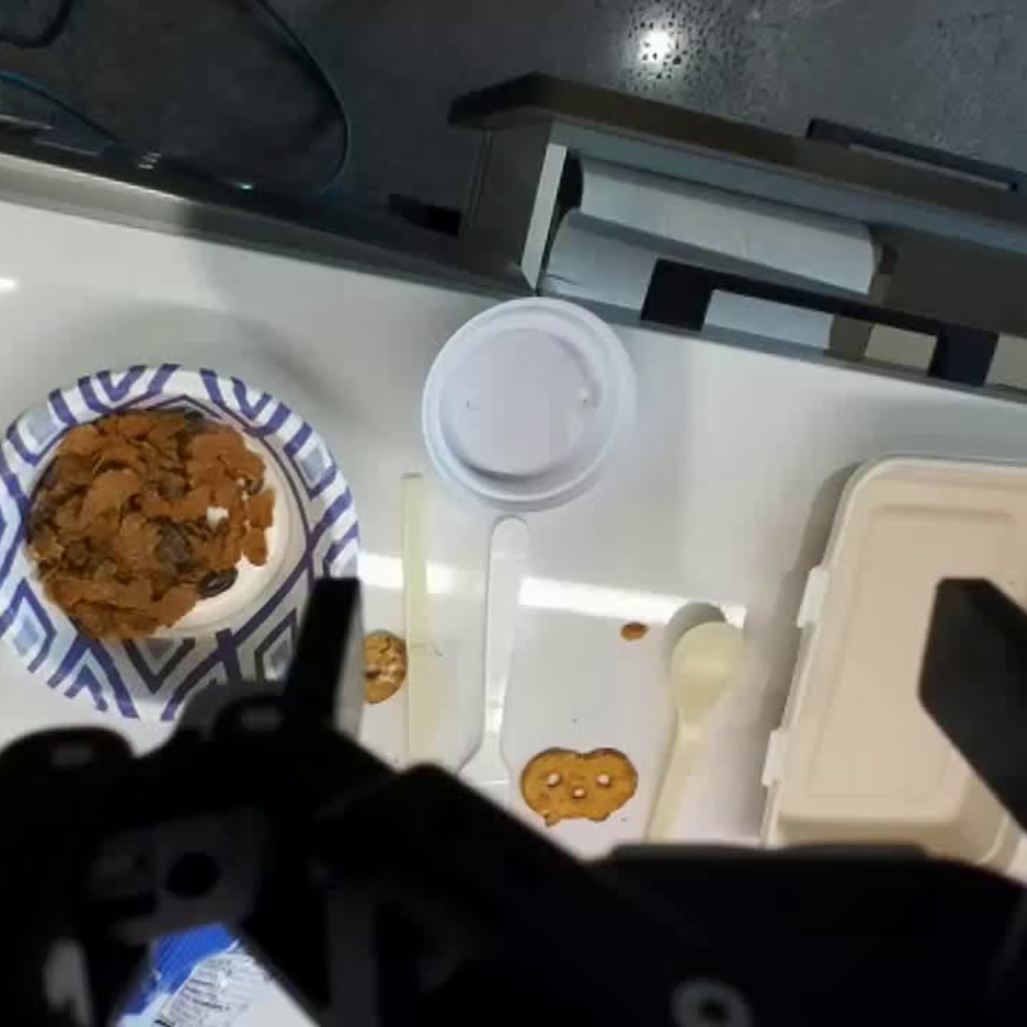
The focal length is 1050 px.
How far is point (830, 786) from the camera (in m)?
0.548
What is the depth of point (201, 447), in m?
0.429
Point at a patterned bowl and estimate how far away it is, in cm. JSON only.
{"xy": [228, 644], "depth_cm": 45.8}
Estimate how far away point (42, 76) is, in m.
1.097
